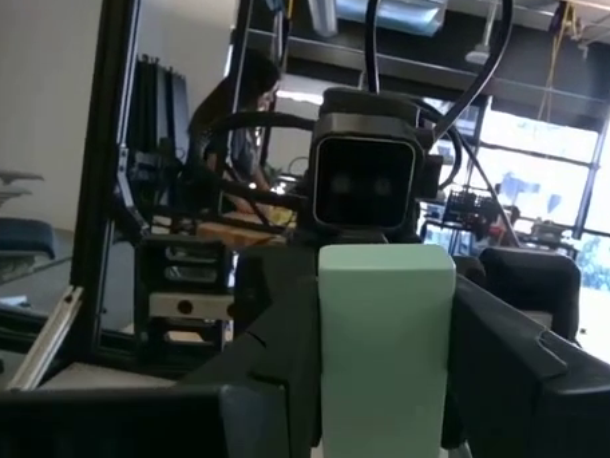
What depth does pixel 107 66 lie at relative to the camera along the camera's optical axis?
553 mm

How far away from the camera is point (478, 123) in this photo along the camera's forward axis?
3.891 meters

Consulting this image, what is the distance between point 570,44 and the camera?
145.56 inches

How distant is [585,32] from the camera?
3624 millimetres

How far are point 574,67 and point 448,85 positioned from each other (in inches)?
45.77

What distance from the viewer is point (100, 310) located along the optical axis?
615 mm

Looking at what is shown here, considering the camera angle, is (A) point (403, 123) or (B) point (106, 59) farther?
(B) point (106, 59)

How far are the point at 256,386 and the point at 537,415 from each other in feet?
0.130

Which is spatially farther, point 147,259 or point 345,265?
point 147,259

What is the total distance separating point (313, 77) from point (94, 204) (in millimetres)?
3705

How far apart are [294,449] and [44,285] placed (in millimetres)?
2500

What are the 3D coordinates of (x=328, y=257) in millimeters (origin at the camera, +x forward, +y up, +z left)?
(95, -6, -5)

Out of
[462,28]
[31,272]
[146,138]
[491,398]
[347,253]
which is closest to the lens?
[491,398]

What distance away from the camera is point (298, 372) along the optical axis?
0.237ft

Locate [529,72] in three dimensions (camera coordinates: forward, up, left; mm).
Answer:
(3758, 1423, -2042)

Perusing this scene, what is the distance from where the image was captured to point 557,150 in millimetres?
3812

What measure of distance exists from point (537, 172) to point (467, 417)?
4.375 m

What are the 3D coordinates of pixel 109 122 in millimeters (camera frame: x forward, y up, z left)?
(564, 132, 241)

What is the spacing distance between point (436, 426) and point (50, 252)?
2.367 metres

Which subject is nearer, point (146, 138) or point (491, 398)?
point (491, 398)

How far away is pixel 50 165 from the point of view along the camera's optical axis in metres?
2.610

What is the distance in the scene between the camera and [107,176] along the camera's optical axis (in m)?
0.575

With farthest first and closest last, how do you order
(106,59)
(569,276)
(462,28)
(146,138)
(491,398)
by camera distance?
(462,28), (146,138), (106,59), (569,276), (491,398)
